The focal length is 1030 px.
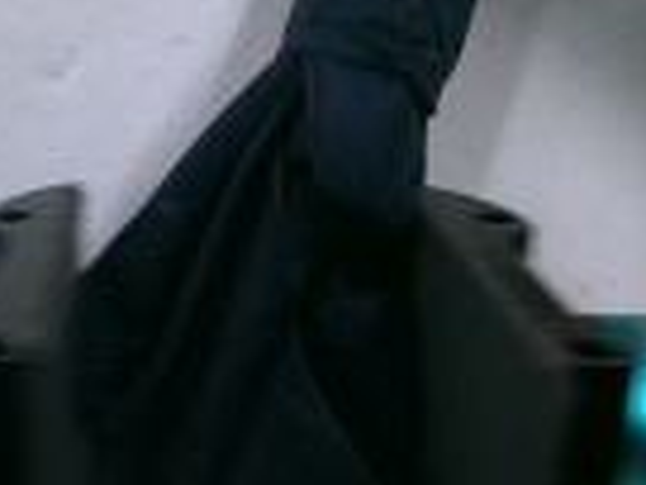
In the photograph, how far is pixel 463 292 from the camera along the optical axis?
84mm

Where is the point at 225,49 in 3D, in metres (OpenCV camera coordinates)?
(-0.011, -0.021, 0.114)

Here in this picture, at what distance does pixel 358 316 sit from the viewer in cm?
9.0

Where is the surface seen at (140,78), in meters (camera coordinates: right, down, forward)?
(-0.020, -0.018, 0.112)

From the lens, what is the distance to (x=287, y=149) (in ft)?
0.29

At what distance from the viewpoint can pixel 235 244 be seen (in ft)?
0.29

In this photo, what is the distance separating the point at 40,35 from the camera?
11.0 centimetres

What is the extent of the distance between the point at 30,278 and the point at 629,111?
7.4 centimetres

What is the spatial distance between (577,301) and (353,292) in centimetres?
4.0

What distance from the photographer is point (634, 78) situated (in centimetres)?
12.2

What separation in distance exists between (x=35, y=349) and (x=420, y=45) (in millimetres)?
43

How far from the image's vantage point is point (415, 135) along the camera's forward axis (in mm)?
91

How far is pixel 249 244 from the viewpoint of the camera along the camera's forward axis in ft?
0.29

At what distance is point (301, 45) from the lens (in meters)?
0.09

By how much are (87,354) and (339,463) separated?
23 mm

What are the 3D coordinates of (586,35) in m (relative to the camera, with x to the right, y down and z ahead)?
(0.029, -0.023, 0.122)

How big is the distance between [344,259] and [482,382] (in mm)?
16

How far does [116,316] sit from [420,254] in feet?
0.09
